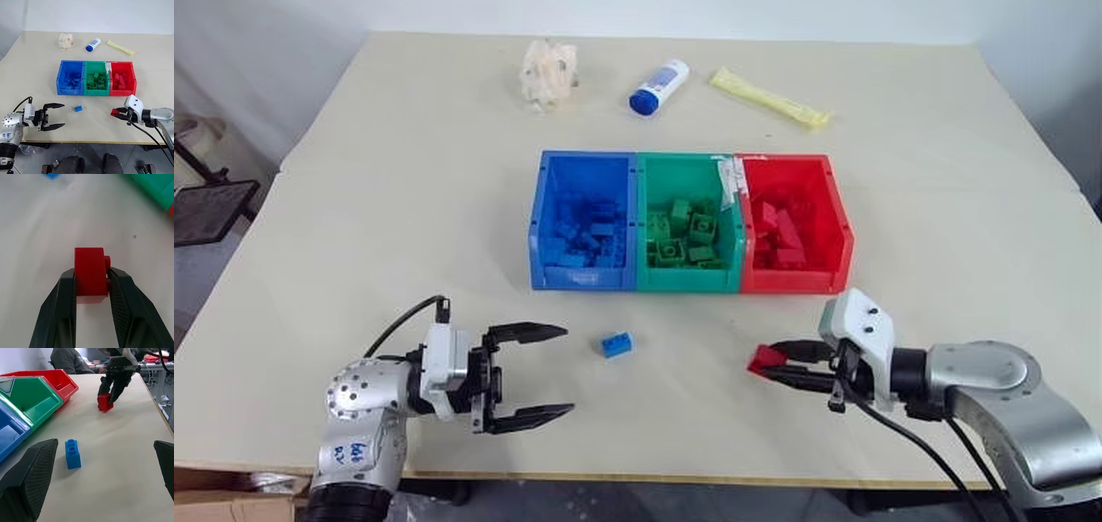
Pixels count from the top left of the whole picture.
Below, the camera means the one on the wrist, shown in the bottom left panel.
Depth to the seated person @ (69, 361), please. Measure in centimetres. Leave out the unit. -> 105.9
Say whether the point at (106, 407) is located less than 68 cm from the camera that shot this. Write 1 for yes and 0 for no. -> 1
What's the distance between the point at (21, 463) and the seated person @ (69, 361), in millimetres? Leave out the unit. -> 1144
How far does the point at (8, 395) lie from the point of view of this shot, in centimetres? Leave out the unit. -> 29.7
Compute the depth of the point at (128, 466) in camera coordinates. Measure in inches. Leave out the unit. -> 6.7
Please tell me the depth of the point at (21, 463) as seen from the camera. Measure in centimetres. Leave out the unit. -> 6.6
